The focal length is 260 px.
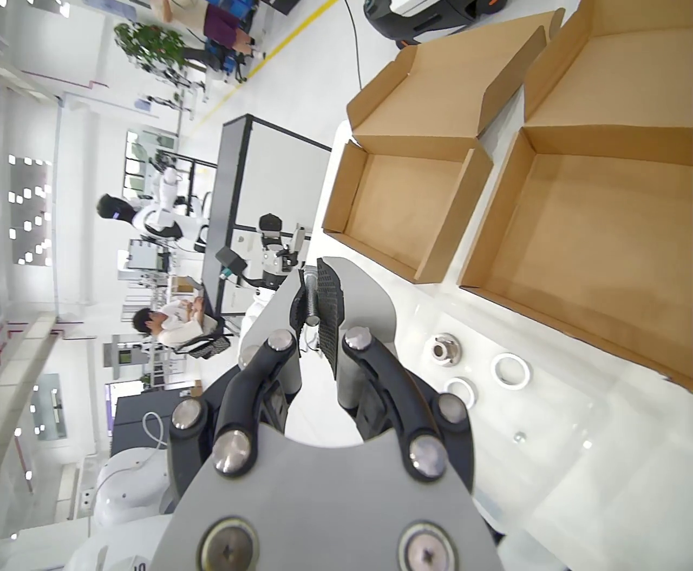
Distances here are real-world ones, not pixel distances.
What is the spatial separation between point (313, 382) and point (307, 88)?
2.76m

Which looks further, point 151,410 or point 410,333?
point 151,410

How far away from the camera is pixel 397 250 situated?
21.16 inches

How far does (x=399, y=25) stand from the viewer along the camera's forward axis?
1.19 metres

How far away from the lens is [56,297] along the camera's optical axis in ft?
15.16

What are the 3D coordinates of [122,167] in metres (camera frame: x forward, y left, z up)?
(4.399, 3.661, 1.907)

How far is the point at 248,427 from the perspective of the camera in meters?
0.06

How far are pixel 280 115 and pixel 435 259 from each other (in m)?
3.24

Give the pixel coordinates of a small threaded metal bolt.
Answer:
(309, 300)

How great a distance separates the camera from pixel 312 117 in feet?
7.85

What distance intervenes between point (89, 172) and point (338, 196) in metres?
5.71

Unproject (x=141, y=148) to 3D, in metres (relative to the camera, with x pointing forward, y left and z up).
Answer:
(4.289, 3.243, 2.177)

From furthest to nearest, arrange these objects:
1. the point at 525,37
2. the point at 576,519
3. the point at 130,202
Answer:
the point at 130,202 → the point at 525,37 → the point at 576,519

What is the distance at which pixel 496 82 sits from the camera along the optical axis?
32.1 cm

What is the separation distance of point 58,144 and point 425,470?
6.30 m

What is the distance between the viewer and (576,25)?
0.909ft

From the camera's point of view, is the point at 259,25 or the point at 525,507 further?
the point at 259,25

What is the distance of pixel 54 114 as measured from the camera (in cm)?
379.6
